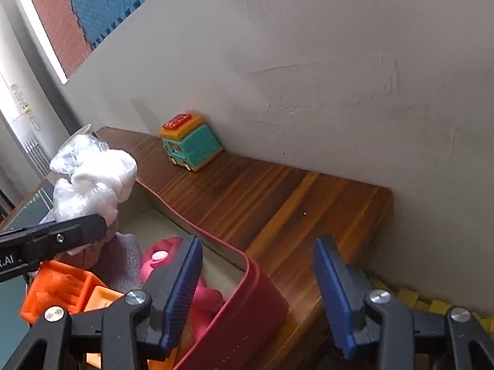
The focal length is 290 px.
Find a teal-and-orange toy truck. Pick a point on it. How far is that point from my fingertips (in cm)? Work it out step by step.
Where the fingertips would meet: pixel (259, 247), depth: about 12.9 cm
Teal-and-orange toy truck: pixel (191, 145), depth: about 36.1 cm
Ahead = object depth - fingertip depth = 36.1 - 12.9 = 23.2 cm
Right of the fingertips: about -8.4 cm
Down from the fingertips: about -6.6 cm
Total distance = sqrt(ahead^2 + right^2 + down^2) = sqrt(23.2^2 + (-8.4)^2 + (-6.6)^2) = 25.5 cm
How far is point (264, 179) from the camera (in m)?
0.306
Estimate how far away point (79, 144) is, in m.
0.197
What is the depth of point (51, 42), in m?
0.901
